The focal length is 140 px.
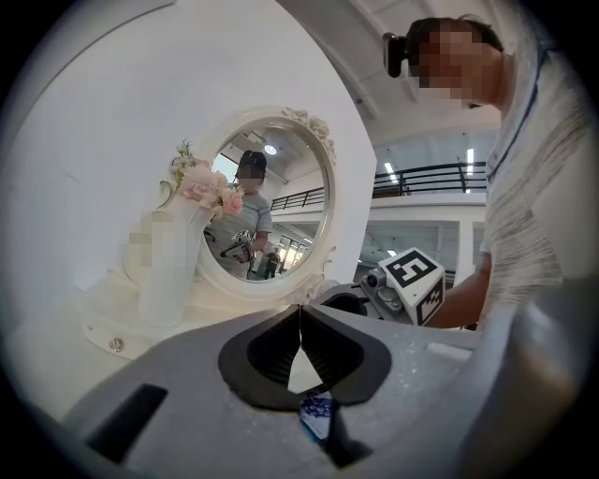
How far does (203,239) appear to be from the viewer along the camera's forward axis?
304 millimetres

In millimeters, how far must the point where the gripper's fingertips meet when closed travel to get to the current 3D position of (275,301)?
384

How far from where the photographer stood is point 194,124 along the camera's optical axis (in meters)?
0.248

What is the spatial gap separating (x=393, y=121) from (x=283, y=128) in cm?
484.5

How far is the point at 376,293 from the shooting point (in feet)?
0.558

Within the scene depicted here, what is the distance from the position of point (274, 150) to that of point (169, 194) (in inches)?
14.28

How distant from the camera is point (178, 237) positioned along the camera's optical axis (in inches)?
7.74

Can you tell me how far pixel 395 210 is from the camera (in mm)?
2443

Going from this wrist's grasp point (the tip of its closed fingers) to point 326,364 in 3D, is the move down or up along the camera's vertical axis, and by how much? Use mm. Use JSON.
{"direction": "down", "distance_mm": 27}

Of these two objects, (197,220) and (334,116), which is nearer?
(197,220)

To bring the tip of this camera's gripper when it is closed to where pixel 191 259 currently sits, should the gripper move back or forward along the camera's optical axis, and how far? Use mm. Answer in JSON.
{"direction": "forward", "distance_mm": 118}

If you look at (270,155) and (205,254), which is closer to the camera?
(205,254)

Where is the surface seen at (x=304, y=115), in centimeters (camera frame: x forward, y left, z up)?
(43.0, -1.9, 44.7)

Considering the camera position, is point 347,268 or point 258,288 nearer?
point 258,288

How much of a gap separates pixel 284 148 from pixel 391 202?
2790 mm

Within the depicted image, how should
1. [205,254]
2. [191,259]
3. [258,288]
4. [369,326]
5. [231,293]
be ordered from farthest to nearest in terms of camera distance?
1. [258,288]
2. [231,293]
3. [205,254]
4. [191,259]
5. [369,326]

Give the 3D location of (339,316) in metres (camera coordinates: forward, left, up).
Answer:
(0.082, -0.026, -0.052)

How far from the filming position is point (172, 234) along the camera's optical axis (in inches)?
7.51

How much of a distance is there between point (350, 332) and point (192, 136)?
0.450 m

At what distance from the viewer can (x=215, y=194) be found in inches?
8.89

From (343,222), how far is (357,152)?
18.30 inches

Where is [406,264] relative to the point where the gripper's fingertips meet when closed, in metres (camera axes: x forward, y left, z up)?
(0.052, -0.136, 0.015)

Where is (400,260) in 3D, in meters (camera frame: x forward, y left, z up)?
(0.176, -0.144, -0.035)

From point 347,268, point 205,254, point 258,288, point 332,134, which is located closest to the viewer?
point 205,254

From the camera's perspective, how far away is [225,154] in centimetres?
33.3

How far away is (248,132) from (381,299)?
51.7 centimetres

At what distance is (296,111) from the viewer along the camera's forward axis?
0.410 m
